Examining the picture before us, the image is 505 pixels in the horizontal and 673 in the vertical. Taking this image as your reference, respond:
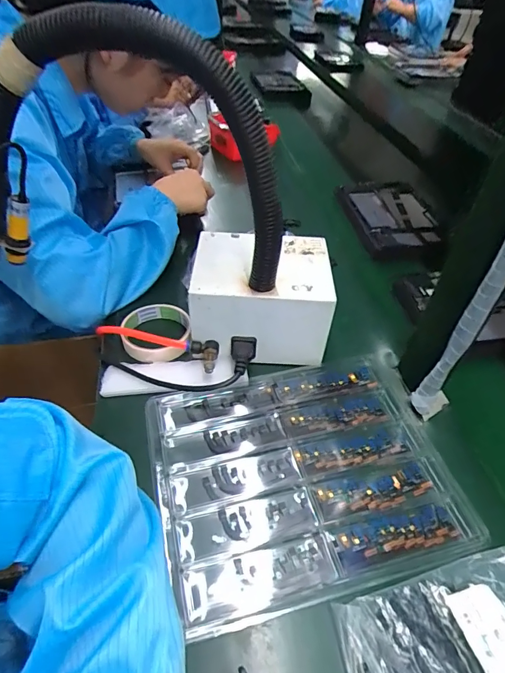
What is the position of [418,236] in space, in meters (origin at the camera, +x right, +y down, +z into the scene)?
(0.285, -0.173, 0.707)

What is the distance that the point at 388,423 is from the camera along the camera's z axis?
43.7 cm

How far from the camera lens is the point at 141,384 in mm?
454

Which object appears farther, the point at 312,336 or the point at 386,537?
the point at 312,336

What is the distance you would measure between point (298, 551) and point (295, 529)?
1.7cm

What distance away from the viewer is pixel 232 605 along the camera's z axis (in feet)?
1.005

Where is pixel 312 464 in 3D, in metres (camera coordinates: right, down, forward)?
(0.058, 0.126, 0.399)

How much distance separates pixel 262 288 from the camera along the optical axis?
430mm

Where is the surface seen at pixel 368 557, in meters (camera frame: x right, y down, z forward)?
(0.097, 0.186, 0.341)

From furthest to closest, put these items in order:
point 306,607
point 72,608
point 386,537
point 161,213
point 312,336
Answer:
point 161,213, point 312,336, point 386,537, point 306,607, point 72,608

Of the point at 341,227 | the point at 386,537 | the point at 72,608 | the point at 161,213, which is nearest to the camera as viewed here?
the point at 72,608

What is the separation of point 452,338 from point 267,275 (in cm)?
19.0

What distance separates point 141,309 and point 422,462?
376mm

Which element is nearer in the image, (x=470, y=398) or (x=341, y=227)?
(x=470, y=398)

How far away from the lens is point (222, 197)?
0.827m

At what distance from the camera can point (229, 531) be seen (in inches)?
13.80

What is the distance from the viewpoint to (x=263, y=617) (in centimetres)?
30.7

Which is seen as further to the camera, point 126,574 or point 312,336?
point 312,336

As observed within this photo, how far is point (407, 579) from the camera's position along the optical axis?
0.329m

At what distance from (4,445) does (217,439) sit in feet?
0.666

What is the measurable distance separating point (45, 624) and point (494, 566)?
333 mm

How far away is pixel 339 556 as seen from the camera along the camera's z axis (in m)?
0.340

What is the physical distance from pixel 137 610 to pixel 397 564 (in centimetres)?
21.1
